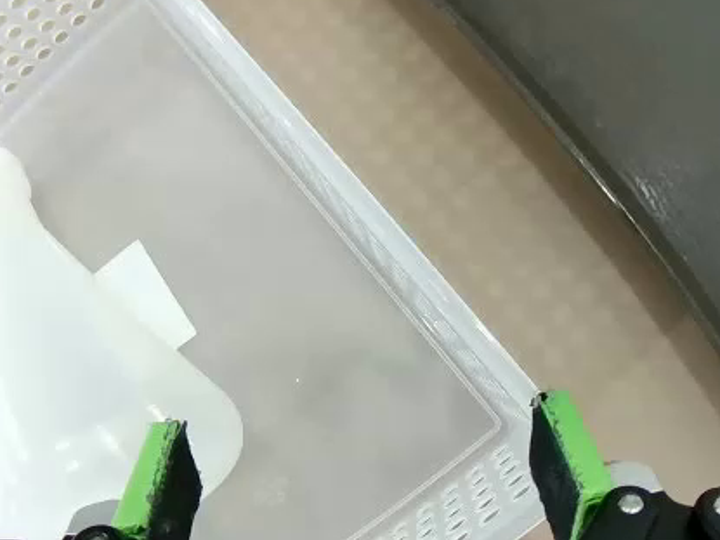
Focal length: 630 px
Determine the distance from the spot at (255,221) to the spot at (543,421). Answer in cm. 15.9
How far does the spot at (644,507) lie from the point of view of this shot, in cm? 9.0
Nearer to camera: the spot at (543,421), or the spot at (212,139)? spot at (543,421)
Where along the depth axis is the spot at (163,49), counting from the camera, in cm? 26.4
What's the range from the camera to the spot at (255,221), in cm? 25.3
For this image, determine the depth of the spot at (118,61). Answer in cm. 26.7
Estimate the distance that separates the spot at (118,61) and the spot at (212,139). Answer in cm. 6.5
